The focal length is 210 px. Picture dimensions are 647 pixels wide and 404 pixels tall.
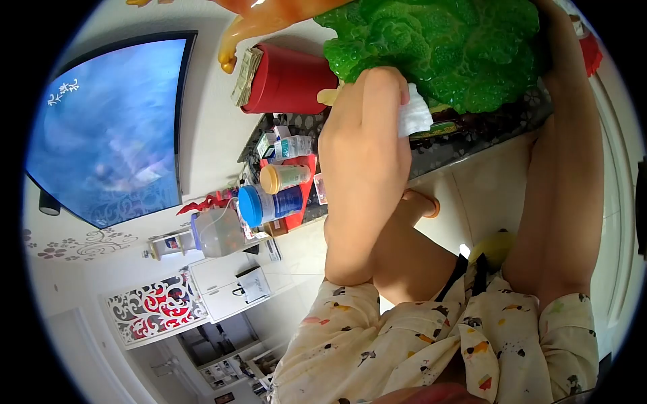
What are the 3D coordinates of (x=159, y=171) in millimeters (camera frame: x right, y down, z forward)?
(-718, -155, 585)

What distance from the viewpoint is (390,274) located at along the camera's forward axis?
1.312ft

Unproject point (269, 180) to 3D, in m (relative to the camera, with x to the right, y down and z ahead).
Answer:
(-0.178, -0.077, 0.508)

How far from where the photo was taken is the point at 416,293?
0.39m

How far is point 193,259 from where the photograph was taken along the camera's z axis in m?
1.88

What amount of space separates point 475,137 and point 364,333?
1.189 feet

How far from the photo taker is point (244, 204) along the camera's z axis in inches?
22.43

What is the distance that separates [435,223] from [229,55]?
777 mm

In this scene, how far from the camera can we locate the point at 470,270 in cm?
41.3

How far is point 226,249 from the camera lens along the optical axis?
3.979ft

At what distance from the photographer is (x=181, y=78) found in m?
0.27

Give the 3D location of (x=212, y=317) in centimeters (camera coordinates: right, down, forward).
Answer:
(-149.3, 126.5, 186.6)

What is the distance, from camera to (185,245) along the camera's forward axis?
5.993ft

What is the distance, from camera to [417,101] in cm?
12.6
